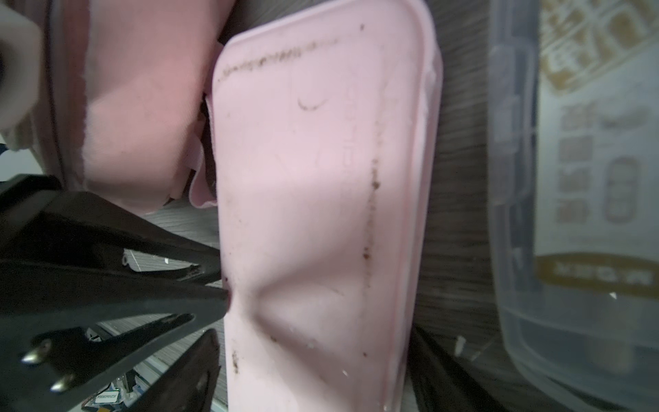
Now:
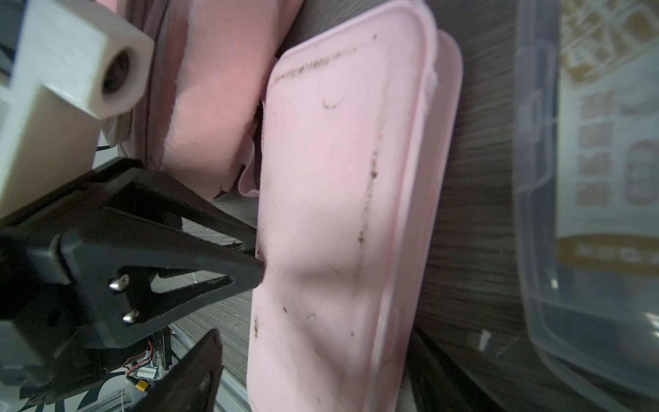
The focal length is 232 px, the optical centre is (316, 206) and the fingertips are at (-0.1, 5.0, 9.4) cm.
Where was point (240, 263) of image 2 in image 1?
[200, 298]
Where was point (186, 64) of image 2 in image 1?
[94, 52]
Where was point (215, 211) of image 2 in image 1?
[162, 235]
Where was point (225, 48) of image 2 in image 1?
[147, 32]
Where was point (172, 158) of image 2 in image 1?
[96, 171]
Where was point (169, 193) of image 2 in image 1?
[97, 222]
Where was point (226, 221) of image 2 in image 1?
[178, 246]
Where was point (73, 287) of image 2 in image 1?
out of view
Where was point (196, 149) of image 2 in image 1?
[126, 158]
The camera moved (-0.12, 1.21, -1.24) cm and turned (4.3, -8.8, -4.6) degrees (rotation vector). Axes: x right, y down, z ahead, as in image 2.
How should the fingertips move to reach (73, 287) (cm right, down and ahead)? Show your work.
Match in image 1: out of view, so can't triangulate
Depth ≈ 8.4 cm
Right of the camera ≈ -8.9 cm
Down from the camera ≈ 2.8 cm
Offset = (right, down, depth) - fingertips = (-8.9, 2.8, 8.4) - (-0.1, 5.0, 9.4) = (-8.8, -2.2, -1.0) cm
Between the fingers? no
